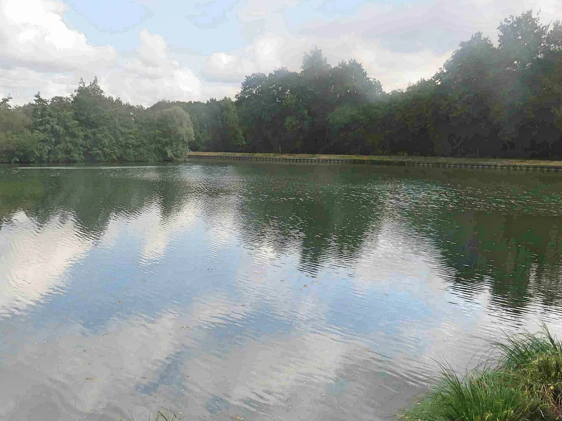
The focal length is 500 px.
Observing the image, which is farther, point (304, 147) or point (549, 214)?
point (304, 147)

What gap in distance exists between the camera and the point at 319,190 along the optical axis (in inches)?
1046

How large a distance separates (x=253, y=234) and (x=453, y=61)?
4519 centimetres

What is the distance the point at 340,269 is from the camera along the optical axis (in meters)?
10.9

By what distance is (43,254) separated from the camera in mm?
11801

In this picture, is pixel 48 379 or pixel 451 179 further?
pixel 451 179

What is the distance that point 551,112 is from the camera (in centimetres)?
4609

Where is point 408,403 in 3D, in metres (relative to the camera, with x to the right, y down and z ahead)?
(1.32, 2.01, 5.34)

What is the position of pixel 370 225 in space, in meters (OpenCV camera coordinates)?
(2.88, 0.48, 16.23)

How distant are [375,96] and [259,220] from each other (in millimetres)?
55383

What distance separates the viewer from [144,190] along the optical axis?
25988 mm

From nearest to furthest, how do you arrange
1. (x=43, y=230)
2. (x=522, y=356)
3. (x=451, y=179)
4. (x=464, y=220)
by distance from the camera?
(x=522, y=356) < (x=43, y=230) < (x=464, y=220) < (x=451, y=179)

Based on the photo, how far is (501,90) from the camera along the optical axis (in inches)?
1880

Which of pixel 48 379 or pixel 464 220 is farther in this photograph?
pixel 464 220

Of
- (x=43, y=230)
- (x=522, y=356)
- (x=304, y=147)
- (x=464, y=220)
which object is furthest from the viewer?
(x=304, y=147)

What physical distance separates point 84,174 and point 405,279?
31520 millimetres

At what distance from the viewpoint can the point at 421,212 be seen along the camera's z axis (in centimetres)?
1914

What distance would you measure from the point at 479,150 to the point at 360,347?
168ft

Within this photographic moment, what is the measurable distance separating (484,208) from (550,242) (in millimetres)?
6636

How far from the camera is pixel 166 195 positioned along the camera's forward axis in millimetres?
23836

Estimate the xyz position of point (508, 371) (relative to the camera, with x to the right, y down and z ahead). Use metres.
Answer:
(2.16, 1.53, 4.88)

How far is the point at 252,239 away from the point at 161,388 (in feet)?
27.4

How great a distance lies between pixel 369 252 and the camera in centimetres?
1253
